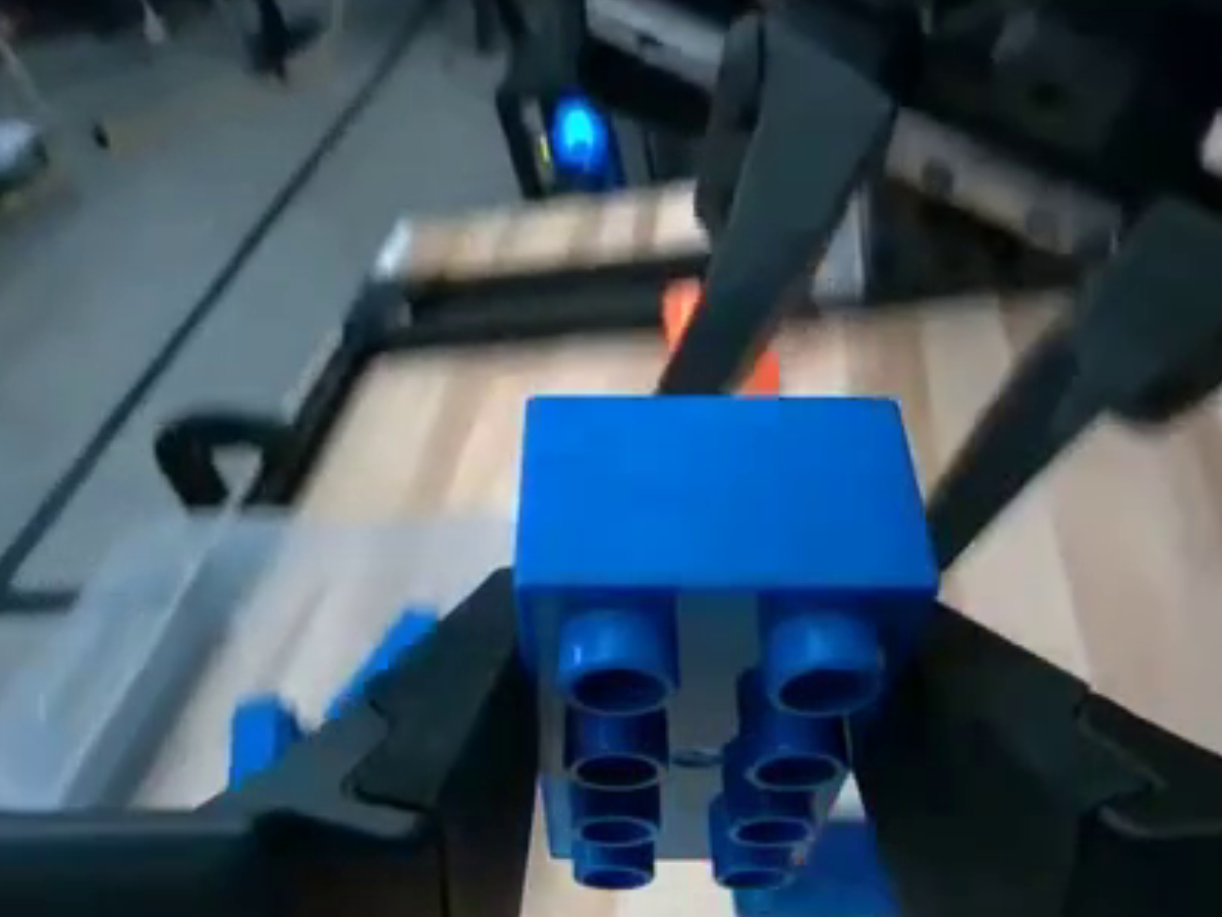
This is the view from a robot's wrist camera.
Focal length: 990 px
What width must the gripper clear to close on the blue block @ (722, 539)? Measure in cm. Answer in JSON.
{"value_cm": 3.2}
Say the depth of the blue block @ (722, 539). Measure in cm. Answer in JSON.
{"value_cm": 7.6}
